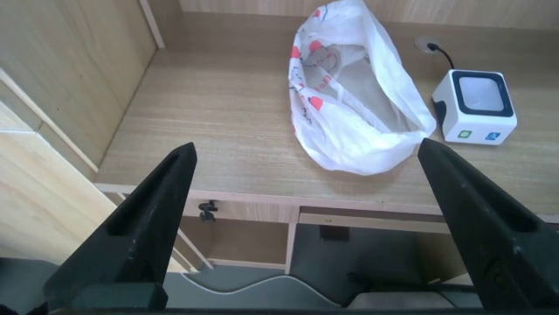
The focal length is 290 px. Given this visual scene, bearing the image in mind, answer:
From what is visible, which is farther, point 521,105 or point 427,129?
point 521,105

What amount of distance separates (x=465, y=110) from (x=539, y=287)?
46.3cm

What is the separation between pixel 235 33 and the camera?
637 mm

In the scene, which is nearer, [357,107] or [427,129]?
[427,129]

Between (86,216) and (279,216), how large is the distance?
389 mm

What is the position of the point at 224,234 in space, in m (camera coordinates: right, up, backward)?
(-0.199, -0.246, -0.994)

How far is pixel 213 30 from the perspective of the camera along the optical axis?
0.641 metres

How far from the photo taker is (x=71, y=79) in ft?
1.235

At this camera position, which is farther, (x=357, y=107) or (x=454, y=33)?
(x=454, y=33)

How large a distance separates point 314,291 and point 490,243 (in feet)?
3.366

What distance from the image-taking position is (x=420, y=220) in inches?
20.21

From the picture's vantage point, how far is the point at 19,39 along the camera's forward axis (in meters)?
0.302

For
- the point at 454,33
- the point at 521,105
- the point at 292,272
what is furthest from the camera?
the point at 292,272

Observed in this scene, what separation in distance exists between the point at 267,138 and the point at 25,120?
314 mm

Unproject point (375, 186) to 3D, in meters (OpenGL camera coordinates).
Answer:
(0.144, -0.035, -0.440)

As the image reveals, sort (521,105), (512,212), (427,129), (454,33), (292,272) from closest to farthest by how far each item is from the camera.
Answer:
1. (512,212)
2. (427,129)
3. (521,105)
4. (454,33)
5. (292,272)

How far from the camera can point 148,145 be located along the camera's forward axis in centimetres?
46.6

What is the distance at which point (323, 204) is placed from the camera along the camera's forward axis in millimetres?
434

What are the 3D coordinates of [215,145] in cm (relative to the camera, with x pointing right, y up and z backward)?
(-10.8, 3.0, -46.9)

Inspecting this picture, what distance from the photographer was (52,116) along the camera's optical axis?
13.79 inches

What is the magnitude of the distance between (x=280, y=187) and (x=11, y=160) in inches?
15.04

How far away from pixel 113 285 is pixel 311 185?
380mm

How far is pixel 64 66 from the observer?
1.188 feet
